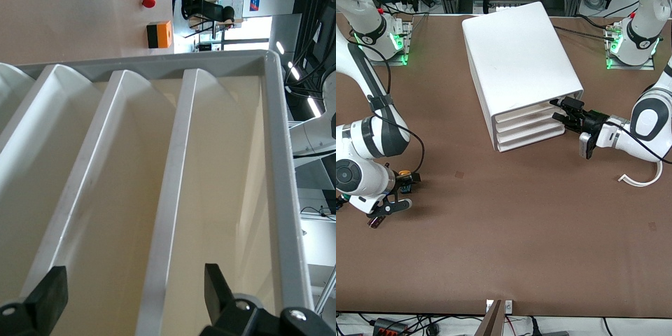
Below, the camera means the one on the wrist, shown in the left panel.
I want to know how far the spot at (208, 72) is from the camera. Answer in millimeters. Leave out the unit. 235
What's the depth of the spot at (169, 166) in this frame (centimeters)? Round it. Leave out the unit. 18
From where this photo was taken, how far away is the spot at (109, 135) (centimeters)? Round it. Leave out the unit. 22
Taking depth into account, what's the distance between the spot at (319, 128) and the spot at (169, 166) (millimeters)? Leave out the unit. 556
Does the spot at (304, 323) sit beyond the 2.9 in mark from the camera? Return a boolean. True
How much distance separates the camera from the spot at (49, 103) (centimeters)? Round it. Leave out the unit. 24
